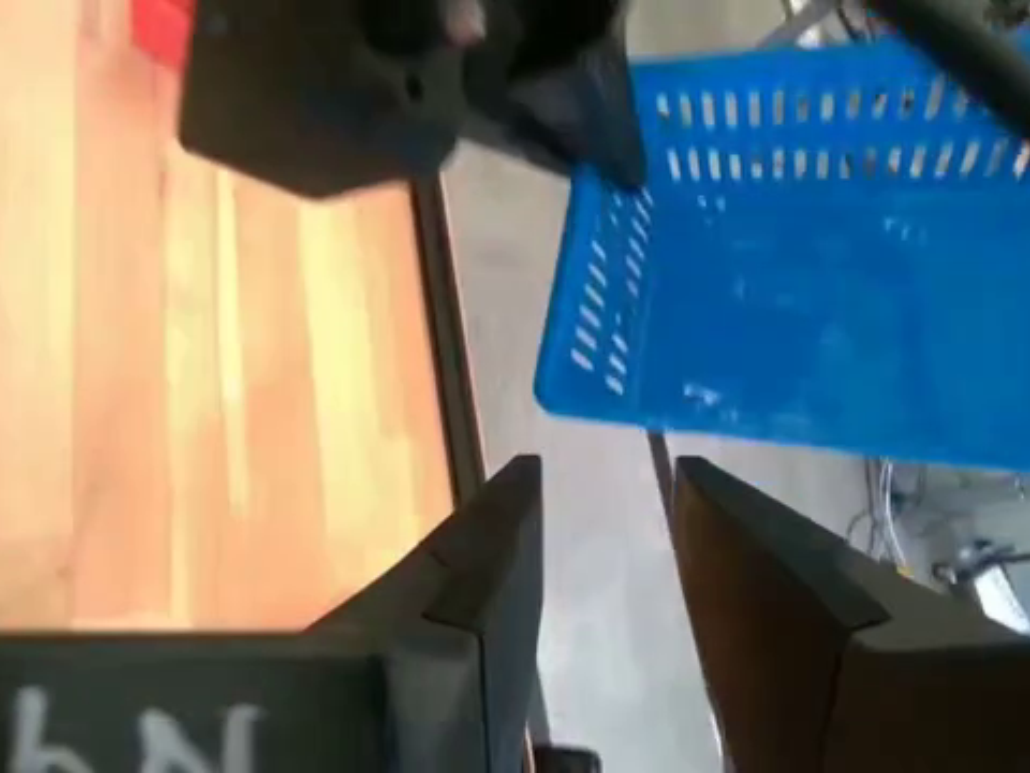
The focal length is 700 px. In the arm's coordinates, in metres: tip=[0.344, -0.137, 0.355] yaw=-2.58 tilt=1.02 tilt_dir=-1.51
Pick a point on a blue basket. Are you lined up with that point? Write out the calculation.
Blue basket: pixel (859, 290)
Spot straight below the gripper: (123, 673)
Error right in the image ≈ 0.150 m
Error up in the image ≈ 0.116 m
Image right, in the arm's axes = (cos(yaw), sin(yaw)) = (cos(-2.58), sin(-2.58)) = (-0.846, -0.533)
Image up, in the arm's axes = (-sin(yaw), cos(yaw)) = (0.533, -0.846)
Move = error right · image right + error up · image up = 0.150 · (-0.846, -0.533) + 0.116 · (0.533, -0.846) = (-0.065, -0.178) m
New position = tip + move = (0.344, -0.137) + (-0.065, -0.178) = (0.279, -0.315) m
Distance to move = √((-0.065)² + (-0.178)²) = 0.189 m
Lined up (within 0.02 m)? 0.189 ≥ 0.02, so no
